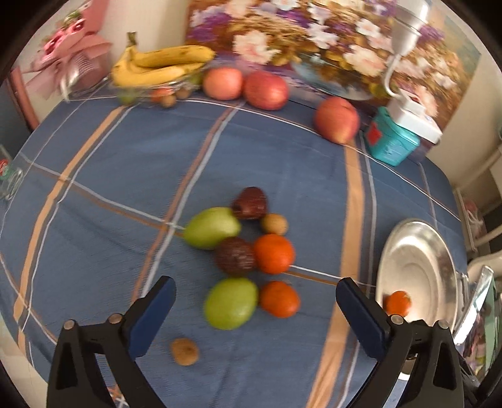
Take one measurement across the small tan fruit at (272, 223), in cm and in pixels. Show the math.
Physical size ≈ 2.8 cm
Edge pixels: (260, 222), (288, 225)
Apparent size = √((288 - 260)² + (225 - 222)²) = 28 px
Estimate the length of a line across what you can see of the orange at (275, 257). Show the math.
Physical size ≈ 3.6 cm
Edge pixels: (269, 234), (280, 273)
Apparent size = √((280 - 269)² + (273 - 234)²) = 41 px
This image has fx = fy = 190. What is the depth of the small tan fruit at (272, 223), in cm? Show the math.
Distance = focal length × physical size / apparent size = 190 × 2.8 / 28 = 19.0 cm
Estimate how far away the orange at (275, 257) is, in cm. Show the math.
Distance = focal length × physical size / apparent size = 190 × 3.6 / 41 = 16.7 cm
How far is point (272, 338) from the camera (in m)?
0.161
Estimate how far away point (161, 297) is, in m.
0.082
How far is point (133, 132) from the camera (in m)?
0.239
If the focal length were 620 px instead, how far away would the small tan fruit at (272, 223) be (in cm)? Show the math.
Distance = focal length × physical size / apparent size = 620 × 2.8 / 28 = 62.0 cm
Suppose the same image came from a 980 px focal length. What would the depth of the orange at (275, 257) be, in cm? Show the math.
Distance = focal length × physical size / apparent size = 980 × 3.6 / 41 = 86.0 cm
